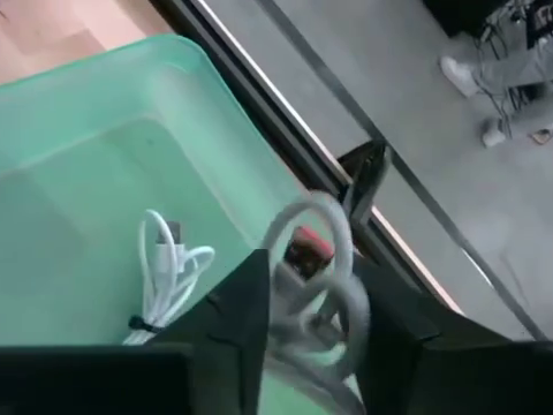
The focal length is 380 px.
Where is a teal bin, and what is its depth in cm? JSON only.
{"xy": [115, 137], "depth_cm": 22.8}
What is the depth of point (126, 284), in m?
0.21
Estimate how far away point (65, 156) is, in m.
0.21
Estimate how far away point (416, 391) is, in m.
0.06
